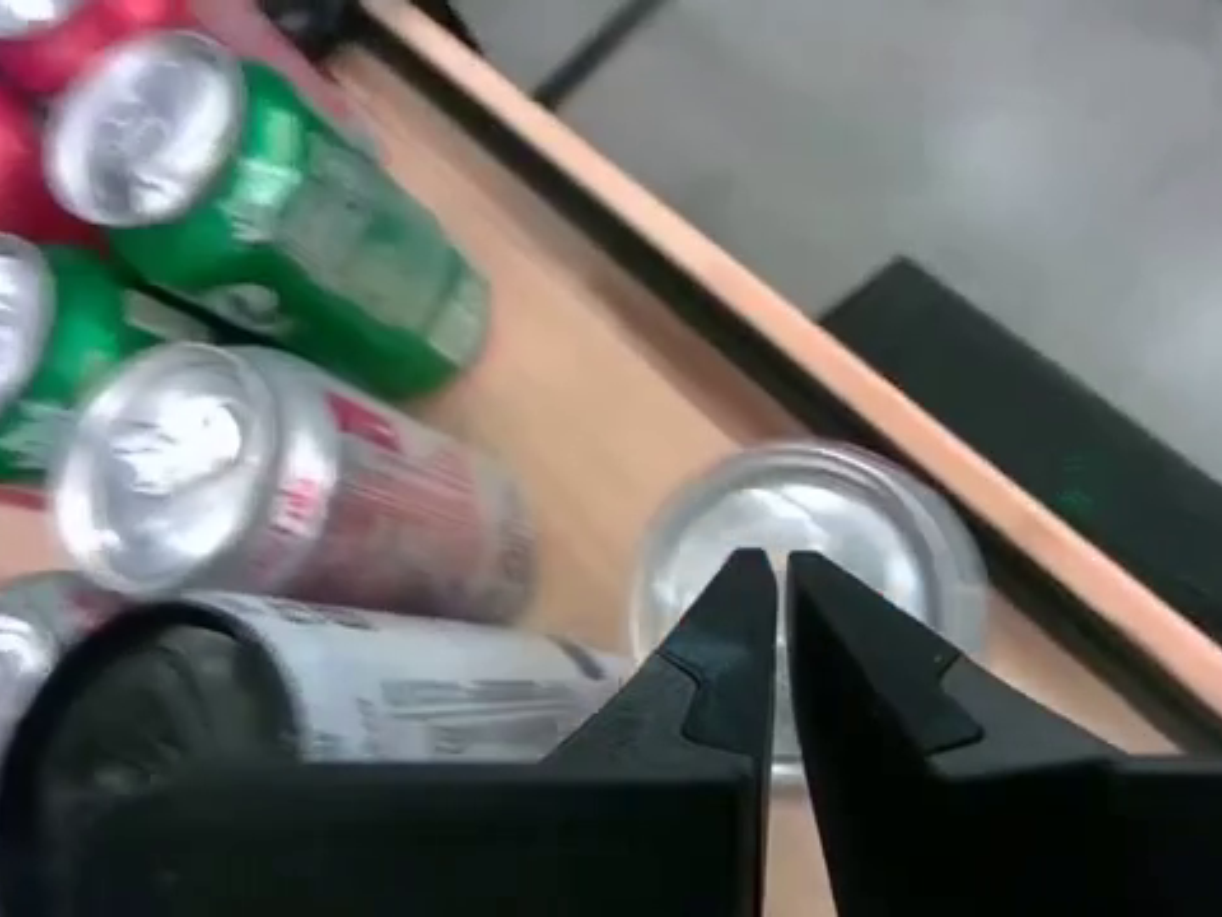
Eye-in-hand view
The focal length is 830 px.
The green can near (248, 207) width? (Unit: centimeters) 5.8 cm
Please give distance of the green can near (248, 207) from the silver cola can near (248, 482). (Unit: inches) 2.9 in
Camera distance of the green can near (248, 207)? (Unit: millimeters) 198 mm
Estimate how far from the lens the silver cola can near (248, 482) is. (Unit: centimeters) 16.9 cm
